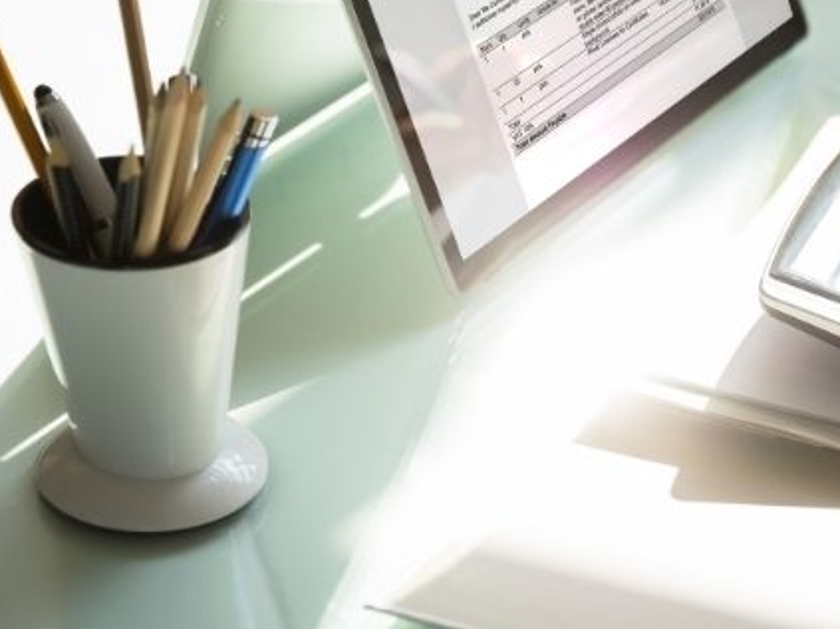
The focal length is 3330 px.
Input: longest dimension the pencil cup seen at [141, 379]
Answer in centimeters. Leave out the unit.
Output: 12.6
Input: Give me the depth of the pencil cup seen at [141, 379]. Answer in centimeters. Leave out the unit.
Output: 112.1
